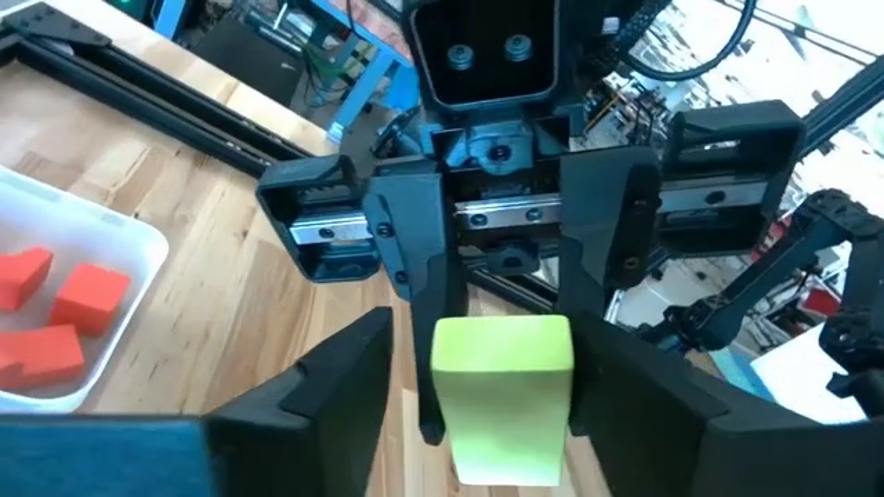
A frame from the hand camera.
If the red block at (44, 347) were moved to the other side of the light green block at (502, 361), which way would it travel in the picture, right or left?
right
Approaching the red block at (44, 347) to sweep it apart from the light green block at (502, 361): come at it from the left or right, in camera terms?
right
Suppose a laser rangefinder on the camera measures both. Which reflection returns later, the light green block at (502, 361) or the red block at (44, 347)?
the red block
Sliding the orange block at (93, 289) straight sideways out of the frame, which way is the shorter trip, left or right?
left
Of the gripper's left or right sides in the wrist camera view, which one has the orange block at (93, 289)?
left
